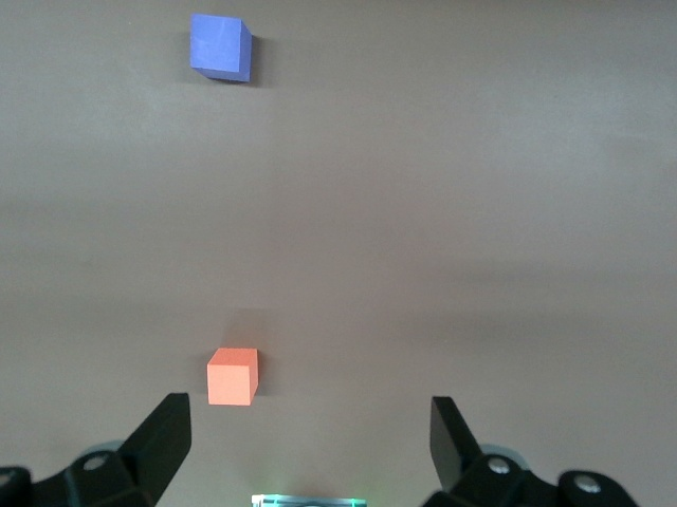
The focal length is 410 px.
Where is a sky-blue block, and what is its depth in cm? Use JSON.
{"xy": [219, 39], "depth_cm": 47.7}
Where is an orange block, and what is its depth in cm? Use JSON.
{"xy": [231, 367], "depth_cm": 58.0}
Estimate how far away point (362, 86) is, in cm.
55.4
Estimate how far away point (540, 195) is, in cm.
58.9
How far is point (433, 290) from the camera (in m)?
0.62
